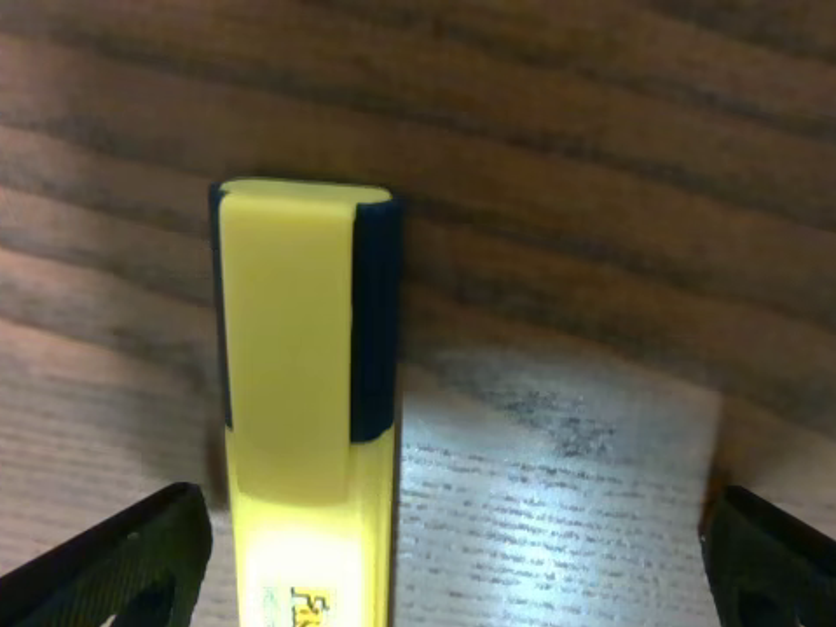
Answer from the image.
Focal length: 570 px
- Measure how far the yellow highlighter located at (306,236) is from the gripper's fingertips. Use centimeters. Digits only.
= 5.4
